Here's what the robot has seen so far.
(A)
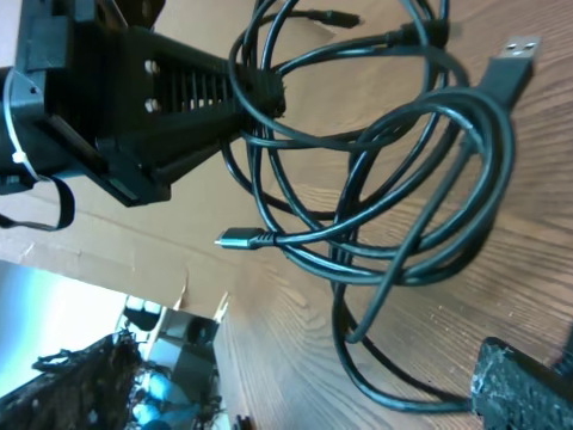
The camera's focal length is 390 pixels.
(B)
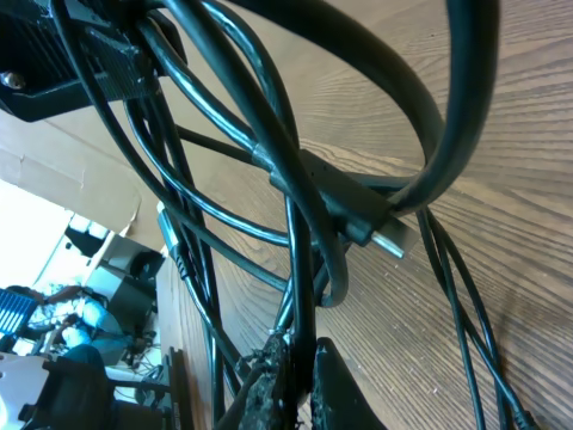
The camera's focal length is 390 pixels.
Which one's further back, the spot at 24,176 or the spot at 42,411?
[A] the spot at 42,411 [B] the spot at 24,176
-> [B]
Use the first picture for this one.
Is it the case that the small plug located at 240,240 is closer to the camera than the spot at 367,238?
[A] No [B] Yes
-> [B]
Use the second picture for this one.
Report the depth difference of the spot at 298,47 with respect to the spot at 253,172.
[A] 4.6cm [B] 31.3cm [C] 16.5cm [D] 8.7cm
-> [C]
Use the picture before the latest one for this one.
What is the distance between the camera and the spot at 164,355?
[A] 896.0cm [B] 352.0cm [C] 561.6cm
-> [B]
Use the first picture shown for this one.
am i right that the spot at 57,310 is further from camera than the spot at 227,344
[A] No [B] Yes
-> [B]
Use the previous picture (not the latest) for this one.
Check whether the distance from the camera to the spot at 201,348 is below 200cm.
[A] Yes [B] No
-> [B]
